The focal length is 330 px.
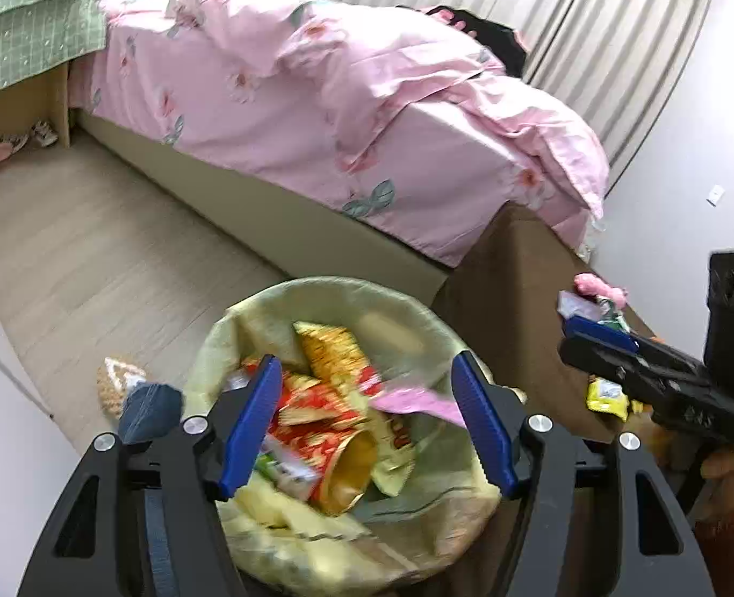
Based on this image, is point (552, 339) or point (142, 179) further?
point (142, 179)

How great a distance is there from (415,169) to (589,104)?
1.967 metres

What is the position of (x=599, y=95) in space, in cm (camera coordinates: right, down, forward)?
(153.1, -129.2, 144.2)

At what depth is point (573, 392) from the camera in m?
0.255

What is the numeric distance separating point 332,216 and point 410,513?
0.596 meters

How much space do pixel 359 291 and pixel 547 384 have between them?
7.05 inches

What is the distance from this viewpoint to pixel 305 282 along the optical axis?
0.784ft

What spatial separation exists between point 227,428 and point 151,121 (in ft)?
3.424

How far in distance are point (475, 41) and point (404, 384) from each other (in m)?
0.737

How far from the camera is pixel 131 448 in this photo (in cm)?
6.6

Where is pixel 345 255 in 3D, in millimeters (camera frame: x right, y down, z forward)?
(-47, -97, 734)

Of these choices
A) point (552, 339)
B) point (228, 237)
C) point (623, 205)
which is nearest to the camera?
point (552, 339)

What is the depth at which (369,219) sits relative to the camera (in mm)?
651

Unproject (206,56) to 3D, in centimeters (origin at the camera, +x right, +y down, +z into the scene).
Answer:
(-37.6, -55.7, 54.5)

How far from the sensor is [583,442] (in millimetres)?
70

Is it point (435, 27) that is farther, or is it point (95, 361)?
point (95, 361)

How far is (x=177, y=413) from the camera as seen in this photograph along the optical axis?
383 millimetres

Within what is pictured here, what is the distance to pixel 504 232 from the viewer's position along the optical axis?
1.357ft

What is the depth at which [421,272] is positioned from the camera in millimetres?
675

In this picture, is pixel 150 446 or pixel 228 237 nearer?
pixel 150 446

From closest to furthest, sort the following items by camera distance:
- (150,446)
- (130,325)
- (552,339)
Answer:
(150,446) → (552,339) → (130,325)

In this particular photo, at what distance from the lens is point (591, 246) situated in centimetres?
163.7

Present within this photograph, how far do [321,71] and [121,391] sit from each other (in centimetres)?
65.0
